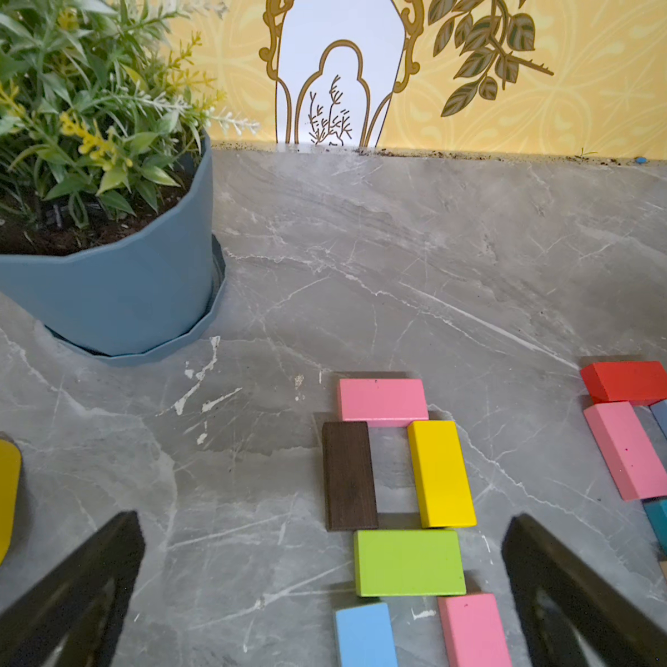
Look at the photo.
Distance from the fingertips to the dark brown block located at (344, 436): 14.9 centimeters.
The red block located at (637, 383) lies roughly 31.1 centimeters from the fingertips.
Only counting the approach direction, the pink block located at (630, 454) is forward of the fingertip plane by 12.9 centimeters.
